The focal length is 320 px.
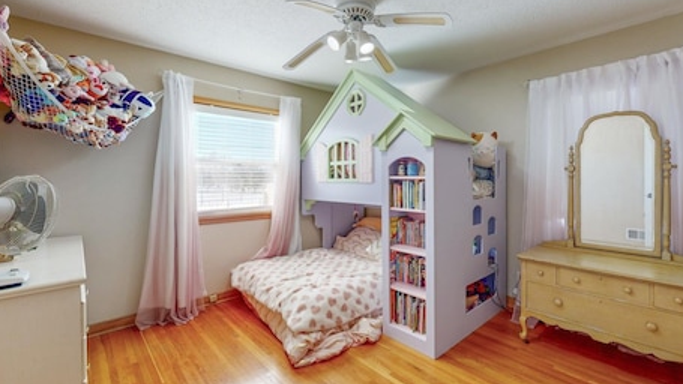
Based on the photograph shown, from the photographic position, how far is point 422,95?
3600 mm

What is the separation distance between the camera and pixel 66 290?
4.51 ft

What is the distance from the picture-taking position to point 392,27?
2307mm

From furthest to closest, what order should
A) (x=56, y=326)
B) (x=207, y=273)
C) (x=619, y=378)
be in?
1. (x=207, y=273)
2. (x=619, y=378)
3. (x=56, y=326)

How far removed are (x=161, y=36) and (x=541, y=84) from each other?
305cm

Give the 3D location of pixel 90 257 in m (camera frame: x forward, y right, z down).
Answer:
(2.63, -1.88, 0.49)

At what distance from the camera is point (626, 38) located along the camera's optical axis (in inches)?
82.4

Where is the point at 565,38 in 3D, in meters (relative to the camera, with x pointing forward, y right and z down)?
(2.33, 1.77, -1.21)

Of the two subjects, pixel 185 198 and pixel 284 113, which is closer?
pixel 185 198

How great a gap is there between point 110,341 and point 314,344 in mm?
1555

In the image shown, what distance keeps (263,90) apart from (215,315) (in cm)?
220

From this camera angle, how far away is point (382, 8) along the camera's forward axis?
2.00 m

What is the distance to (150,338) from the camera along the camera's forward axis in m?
2.59

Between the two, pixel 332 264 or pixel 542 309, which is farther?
pixel 332 264

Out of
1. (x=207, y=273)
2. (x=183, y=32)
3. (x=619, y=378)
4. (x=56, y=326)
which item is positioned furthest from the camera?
(x=207, y=273)

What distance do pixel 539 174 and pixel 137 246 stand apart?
3397 millimetres

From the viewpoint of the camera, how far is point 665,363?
191 cm

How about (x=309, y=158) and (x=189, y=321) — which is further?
(x=309, y=158)

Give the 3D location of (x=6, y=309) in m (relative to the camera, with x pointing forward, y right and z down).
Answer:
(1.30, -1.21, 0.43)

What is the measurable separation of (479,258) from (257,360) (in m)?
1.82

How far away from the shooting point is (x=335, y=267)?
306cm

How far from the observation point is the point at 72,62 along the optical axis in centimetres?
201

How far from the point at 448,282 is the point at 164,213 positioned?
234cm
